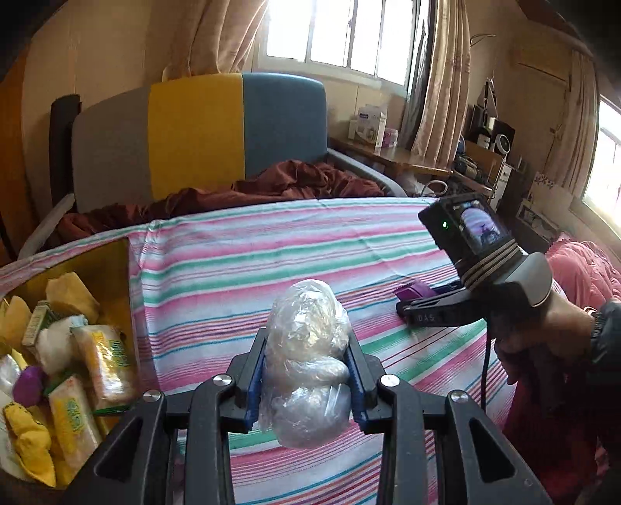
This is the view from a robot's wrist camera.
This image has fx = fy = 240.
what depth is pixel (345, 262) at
about 13 inches
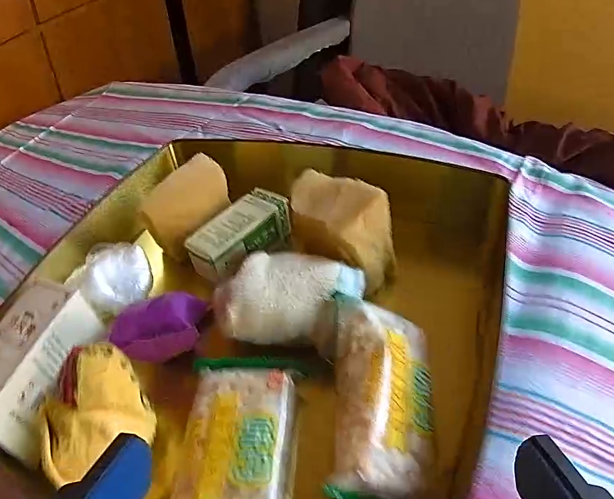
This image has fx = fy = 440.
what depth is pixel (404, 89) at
about 21 inches
